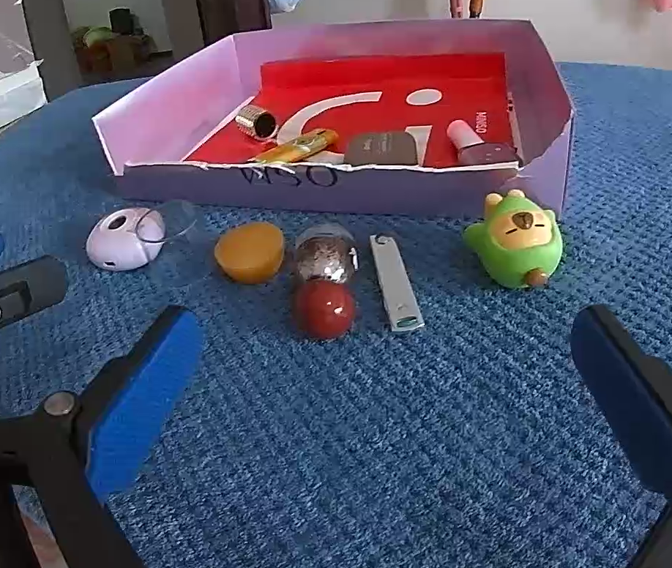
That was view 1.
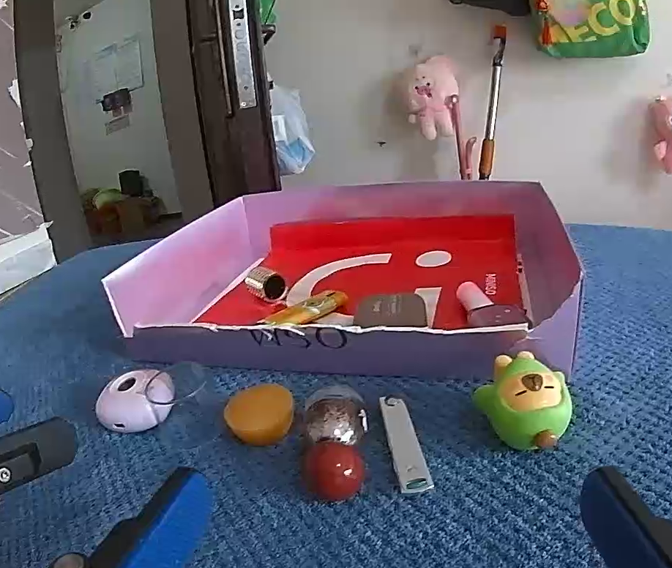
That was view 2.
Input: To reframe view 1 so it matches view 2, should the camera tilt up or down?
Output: Up.
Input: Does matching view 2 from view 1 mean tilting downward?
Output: No.
